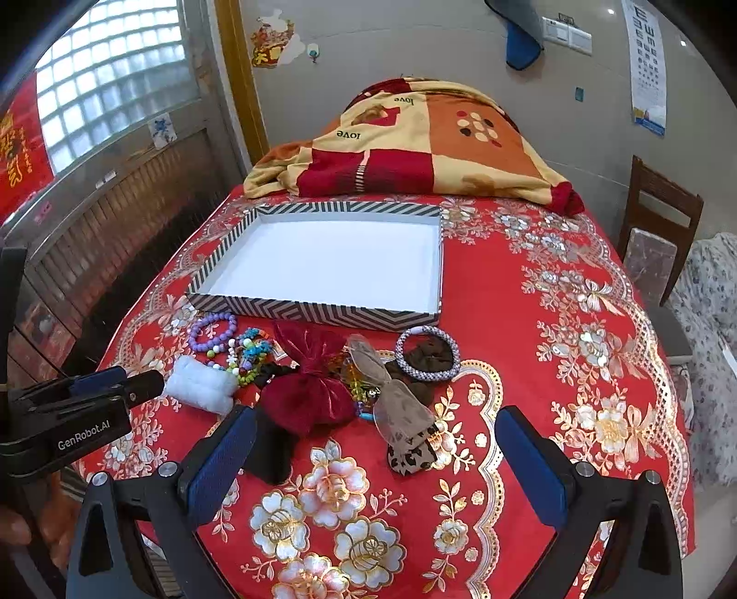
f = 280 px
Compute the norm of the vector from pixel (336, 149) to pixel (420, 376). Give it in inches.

21.1

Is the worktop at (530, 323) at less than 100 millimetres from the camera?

No.

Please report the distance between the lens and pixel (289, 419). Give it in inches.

7.6

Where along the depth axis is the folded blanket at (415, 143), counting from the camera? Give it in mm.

499

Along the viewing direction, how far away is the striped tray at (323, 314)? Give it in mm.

295

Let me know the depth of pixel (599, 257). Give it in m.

0.364

